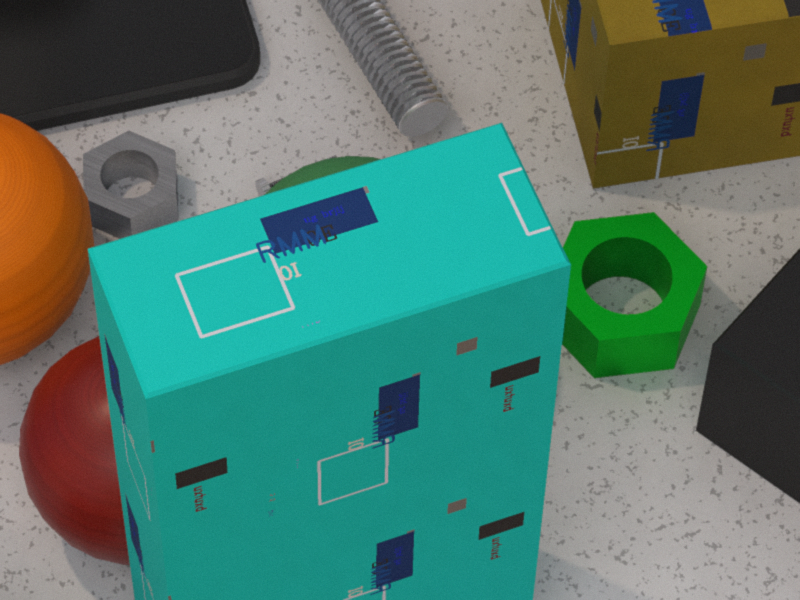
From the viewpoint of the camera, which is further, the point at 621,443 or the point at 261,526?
the point at 621,443

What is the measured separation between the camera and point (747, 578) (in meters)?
0.810

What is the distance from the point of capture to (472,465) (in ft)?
2.309

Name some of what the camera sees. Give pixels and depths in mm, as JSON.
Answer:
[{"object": "nut", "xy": [641, 261], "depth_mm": 850}]

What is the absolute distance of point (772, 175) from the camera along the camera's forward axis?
2.879ft

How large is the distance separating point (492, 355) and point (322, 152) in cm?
22.6

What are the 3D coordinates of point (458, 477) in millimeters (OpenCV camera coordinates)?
(13, 41, 706)

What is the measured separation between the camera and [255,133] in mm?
883

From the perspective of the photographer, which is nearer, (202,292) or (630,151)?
(202,292)

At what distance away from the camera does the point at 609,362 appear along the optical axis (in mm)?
835

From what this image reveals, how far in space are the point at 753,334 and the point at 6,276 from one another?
7.58 inches

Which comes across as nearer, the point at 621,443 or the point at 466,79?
the point at 621,443

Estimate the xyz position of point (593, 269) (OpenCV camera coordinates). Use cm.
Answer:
(5.3, -0.8, 85.0)

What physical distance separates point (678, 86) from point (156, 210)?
148 millimetres

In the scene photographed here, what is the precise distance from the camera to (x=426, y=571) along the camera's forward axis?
74.1cm

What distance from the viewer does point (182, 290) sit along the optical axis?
0.638m

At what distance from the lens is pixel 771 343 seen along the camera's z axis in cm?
79.3

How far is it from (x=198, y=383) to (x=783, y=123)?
0.939 feet
